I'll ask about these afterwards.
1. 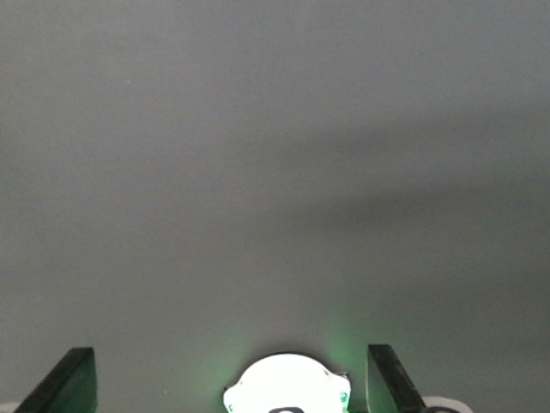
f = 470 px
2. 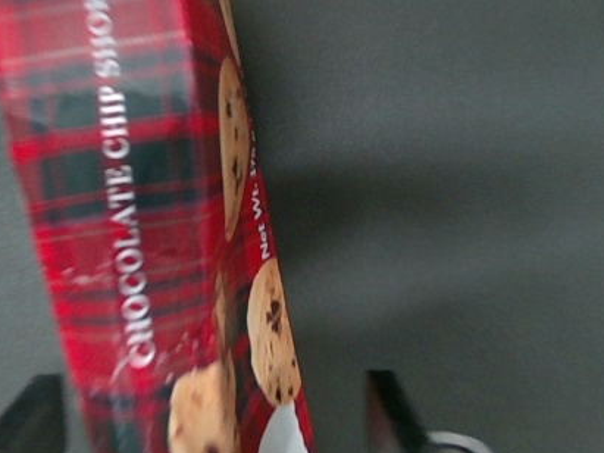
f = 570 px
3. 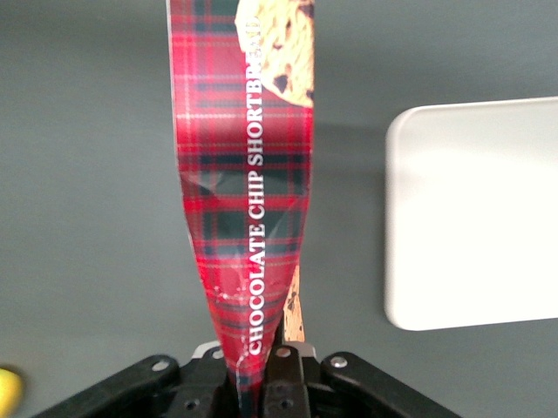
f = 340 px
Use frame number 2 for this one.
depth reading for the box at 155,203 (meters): 0.094
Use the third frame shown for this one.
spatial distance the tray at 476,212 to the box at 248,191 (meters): 0.369
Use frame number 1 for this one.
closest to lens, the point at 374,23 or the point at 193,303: point at 374,23
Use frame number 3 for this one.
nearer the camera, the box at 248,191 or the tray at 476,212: box
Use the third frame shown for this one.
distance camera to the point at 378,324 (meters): 0.403
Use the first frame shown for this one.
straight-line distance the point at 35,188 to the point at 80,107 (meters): 0.122
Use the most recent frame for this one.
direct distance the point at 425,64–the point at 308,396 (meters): 0.346
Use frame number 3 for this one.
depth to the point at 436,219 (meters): 0.377
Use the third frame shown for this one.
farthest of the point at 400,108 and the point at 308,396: point at 400,108
